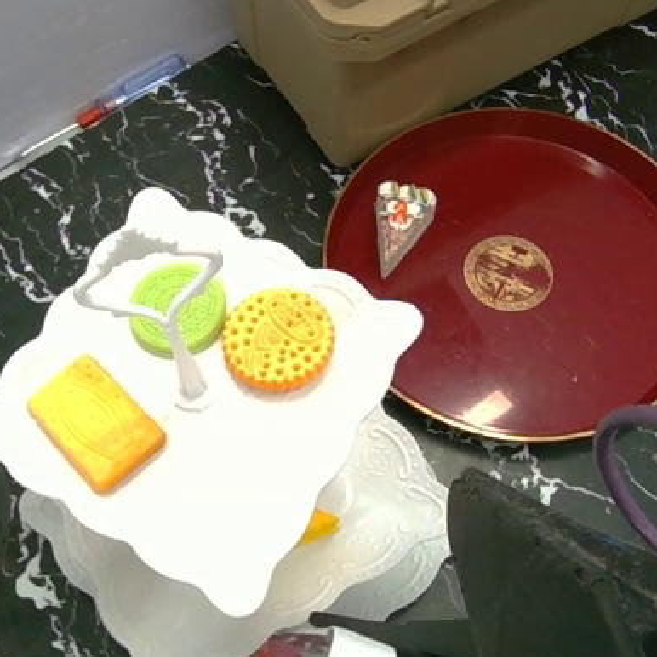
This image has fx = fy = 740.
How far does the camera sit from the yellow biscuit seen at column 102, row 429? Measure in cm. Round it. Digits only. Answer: 30
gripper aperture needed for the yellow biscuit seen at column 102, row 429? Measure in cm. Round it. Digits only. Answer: 4
